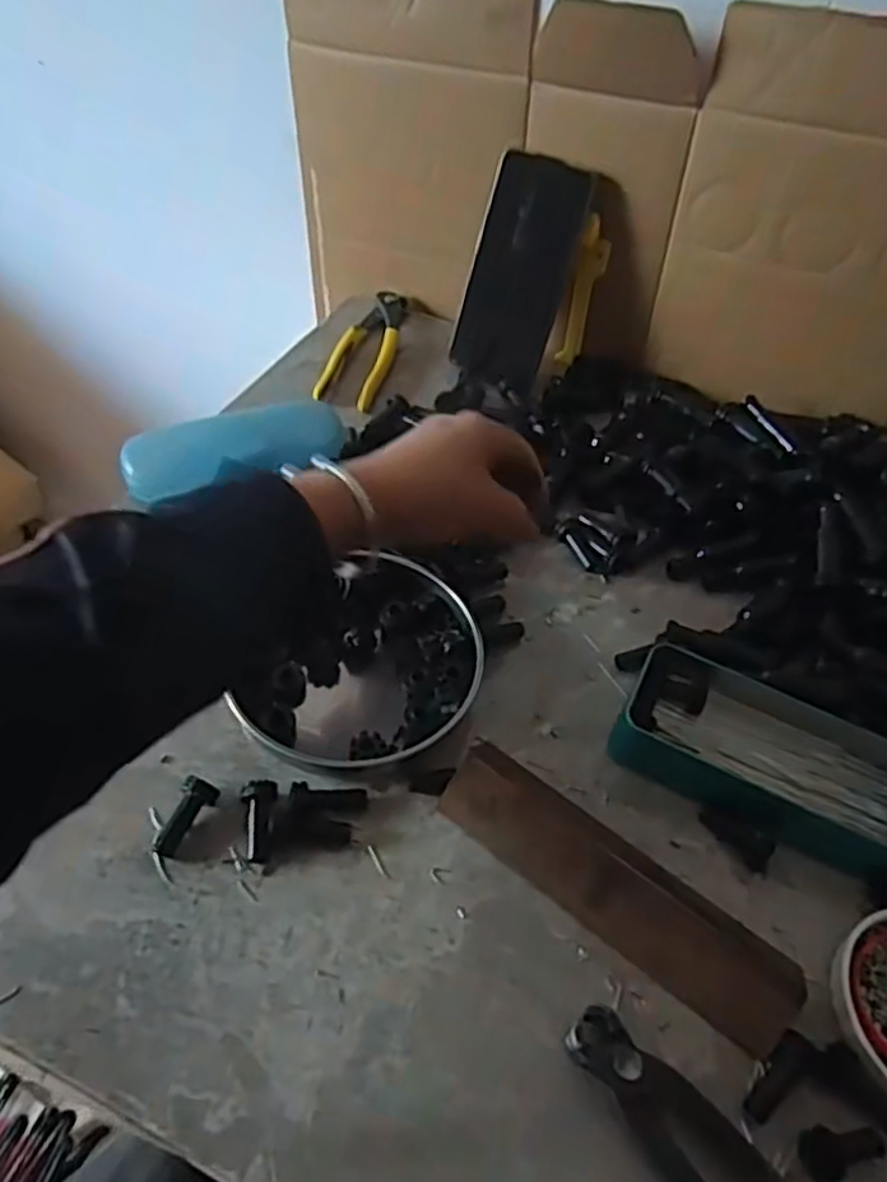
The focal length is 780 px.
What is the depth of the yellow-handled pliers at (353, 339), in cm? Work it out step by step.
Opposite edges: (409, 300), (355, 408)
Actual span across the line of sight ≈ 10.0 cm
Span in the image = √((409 − 355)² + (408 − 300)²) = 121 px
Distance = focal length × actual span / span in the image = 780 × 10.0 / 121 = 64.5 cm
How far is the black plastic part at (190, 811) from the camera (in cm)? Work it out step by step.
Opposite edges: (206, 781), (161, 858)
Actual span across the line of sight ≈ 4.3 cm
Span in the image = √((206 − 161)² + (858 − 781)²) = 89 px
Distance = focal length × actual span / span in the image = 780 × 4.3 / 89 = 37.7 cm
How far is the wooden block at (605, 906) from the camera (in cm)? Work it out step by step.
Opposite edges: (459, 765), (792, 1024)
Actual span across the line of sight ≈ 19.8 cm
Span in the image = √((792 − 459)² + (1024 − 765)²) = 422 px
Distance = focal length × actual span / span in the image = 780 × 19.8 / 422 = 36.6 cm
